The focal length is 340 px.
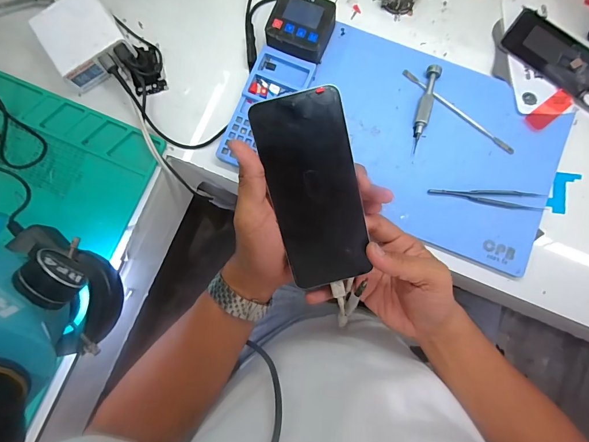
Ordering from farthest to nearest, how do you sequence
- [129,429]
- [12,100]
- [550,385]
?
[550,385]
[12,100]
[129,429]

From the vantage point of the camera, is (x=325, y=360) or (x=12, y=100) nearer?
(x=325, y=360)

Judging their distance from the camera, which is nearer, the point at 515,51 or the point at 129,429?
the point at 129,429

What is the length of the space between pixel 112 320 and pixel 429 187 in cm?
35.7

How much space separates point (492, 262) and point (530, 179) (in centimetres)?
10.6

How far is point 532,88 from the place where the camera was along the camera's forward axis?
400 millimetres

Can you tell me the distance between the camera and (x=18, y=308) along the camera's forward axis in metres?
0.18

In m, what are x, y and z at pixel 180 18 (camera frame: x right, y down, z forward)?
(-0.146, -0.263, 0.454)

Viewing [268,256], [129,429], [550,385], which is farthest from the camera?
[550,385]

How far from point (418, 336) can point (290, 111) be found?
25.0cm

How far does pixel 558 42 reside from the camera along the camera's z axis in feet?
1.34

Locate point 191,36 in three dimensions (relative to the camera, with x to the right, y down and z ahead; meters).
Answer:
(-0.131, -0.237, 0.448)

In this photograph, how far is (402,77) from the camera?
16.23 inches

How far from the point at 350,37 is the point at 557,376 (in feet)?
3.99

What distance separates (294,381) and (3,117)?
471 mm

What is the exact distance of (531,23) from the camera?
1.370ft

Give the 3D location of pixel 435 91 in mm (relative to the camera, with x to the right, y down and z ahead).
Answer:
(171, -156, 404)

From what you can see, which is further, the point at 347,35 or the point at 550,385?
the point at 550,385

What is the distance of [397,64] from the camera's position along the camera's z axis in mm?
416

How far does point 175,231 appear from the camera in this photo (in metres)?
0.52

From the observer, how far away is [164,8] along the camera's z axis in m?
0.46

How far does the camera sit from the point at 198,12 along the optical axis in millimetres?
453

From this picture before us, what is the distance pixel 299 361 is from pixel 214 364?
86 mm
